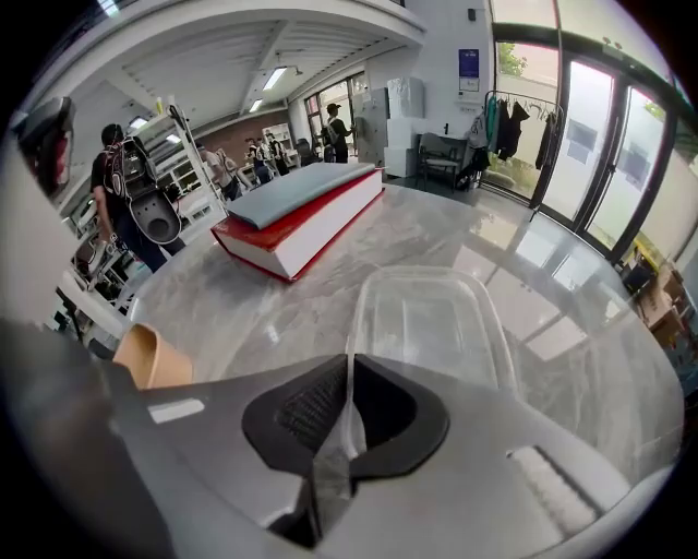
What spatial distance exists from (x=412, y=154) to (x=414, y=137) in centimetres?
28.6

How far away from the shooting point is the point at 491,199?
6.041 ft

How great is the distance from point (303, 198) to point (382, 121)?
3.256 metres

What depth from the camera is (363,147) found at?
285.5 cm

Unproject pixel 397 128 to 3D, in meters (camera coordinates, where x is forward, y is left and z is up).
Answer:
(2.059, -0.699, 2.319)

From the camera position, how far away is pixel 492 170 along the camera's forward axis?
1.901 meters

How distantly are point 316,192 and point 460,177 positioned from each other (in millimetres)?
2681

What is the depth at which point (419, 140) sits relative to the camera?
2.094m

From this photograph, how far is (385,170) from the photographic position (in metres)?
2.760

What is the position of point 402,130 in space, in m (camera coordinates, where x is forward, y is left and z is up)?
(2.017, -0.769, 2.235)

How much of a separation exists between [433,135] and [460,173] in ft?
2.137

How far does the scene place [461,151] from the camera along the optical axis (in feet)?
5.970

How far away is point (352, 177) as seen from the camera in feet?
0.761

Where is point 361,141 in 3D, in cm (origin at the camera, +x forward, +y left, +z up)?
(279.4, -16.3, 268.4)

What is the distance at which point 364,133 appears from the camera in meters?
2.613

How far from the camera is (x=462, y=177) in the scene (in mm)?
1905
